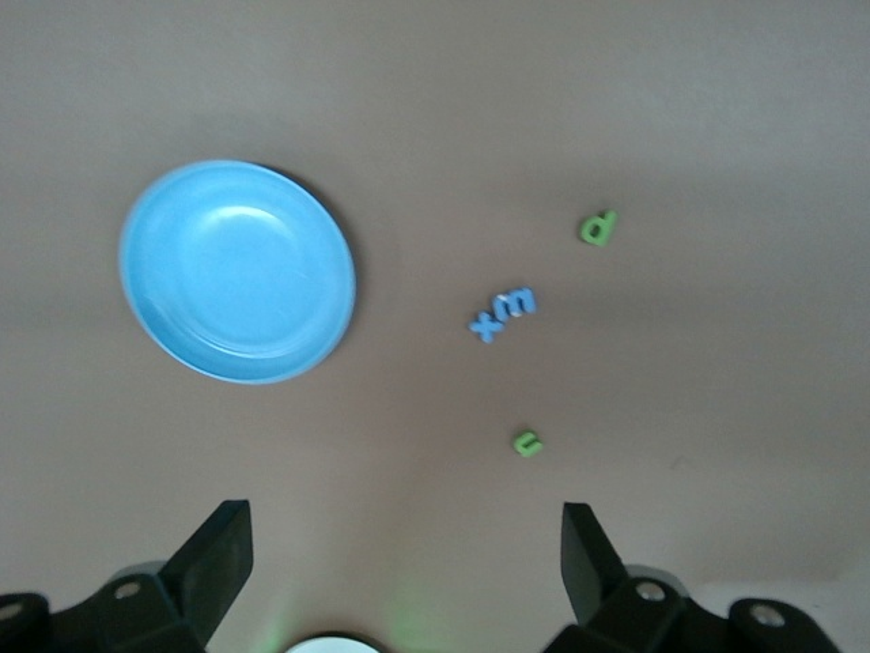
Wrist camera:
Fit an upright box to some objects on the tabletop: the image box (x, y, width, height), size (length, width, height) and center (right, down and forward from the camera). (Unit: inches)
1. blue plate: [120, 161, 235, 223]; [7.7, 7.6, 0.9]; [-6.8, -1.8, 18.7] in

